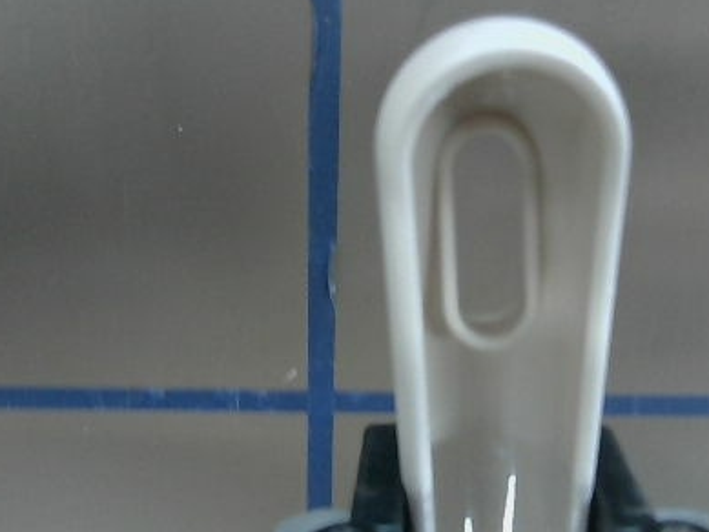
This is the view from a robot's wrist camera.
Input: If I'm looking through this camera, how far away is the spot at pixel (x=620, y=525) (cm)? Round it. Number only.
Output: 11
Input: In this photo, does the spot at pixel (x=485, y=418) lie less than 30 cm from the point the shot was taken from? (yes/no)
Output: yes
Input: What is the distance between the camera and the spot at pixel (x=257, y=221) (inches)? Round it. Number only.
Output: 12
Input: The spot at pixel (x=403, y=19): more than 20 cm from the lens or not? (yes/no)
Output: yes
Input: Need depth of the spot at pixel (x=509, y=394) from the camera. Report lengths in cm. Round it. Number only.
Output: 14
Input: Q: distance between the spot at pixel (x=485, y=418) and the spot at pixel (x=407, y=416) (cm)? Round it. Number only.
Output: 2
